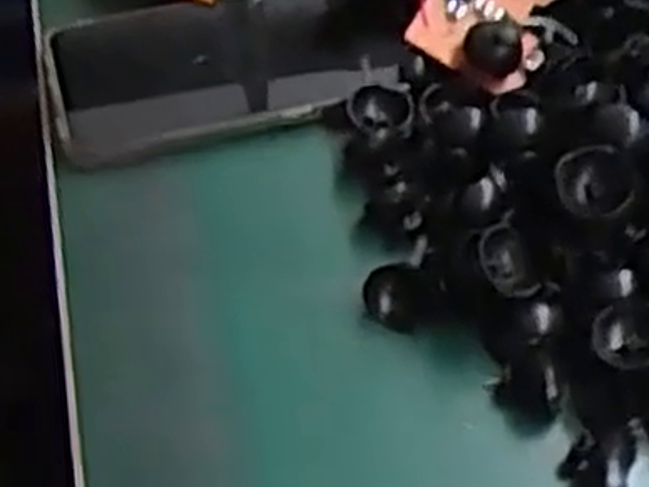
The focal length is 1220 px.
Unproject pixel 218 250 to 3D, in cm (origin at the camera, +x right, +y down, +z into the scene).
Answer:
(-4.4, 0.3, 50.3)

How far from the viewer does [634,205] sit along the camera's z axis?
469mm

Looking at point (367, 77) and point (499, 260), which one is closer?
point (499, 260)

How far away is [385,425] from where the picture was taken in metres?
0.466

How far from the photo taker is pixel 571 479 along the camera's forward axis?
45.7 centimetres

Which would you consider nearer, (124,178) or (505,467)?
(505,467)

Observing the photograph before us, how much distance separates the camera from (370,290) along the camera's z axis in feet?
1.581

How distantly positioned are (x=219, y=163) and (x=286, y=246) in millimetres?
49

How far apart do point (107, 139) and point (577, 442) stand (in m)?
0.230

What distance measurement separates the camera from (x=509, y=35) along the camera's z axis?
524 millimetres

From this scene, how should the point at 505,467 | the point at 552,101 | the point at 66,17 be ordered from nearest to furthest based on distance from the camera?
the point at 505,467, the point at 552,101, the point at 66,17

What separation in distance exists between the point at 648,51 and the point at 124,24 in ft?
0.772

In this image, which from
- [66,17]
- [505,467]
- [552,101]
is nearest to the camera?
[505,467]

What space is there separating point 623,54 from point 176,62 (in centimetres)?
19.9

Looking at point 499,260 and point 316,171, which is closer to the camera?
point 499,260

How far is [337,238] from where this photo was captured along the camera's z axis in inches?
20.01

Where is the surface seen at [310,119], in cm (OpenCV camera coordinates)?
(-0.6, -5.5, 53.5)

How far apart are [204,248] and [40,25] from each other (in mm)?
139

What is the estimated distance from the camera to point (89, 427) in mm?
456

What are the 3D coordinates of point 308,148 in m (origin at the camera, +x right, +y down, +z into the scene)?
(-0.007, -0.042, 0.529)

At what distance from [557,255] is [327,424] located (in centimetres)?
11.0

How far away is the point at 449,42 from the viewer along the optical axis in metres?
0.540

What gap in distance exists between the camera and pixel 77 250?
493 millimetres
